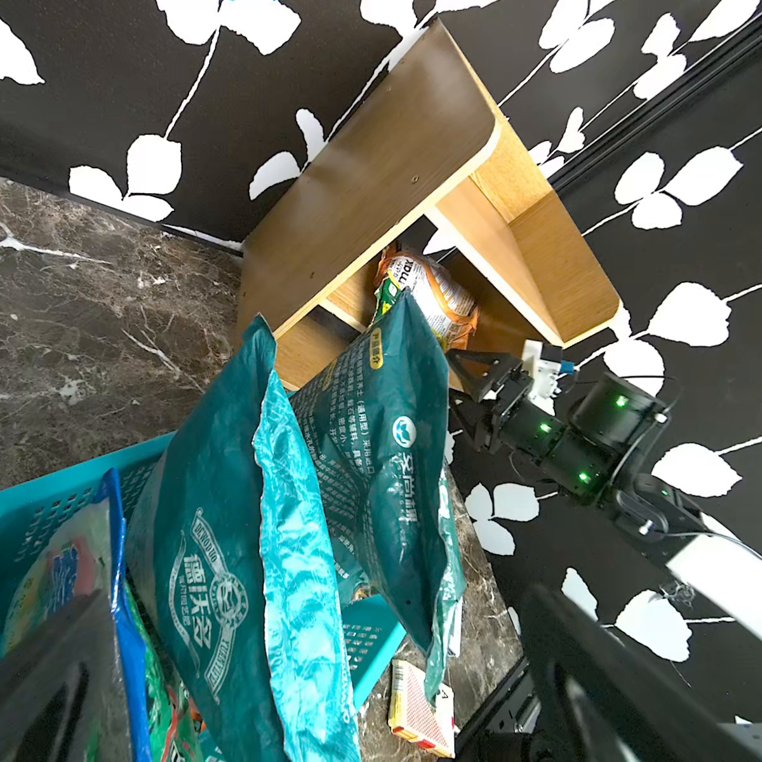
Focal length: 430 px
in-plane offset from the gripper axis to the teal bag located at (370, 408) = right 3 cm, then down 5 cm
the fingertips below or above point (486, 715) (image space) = above
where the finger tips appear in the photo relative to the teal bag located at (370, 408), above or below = below
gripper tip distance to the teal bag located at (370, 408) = 18 cm
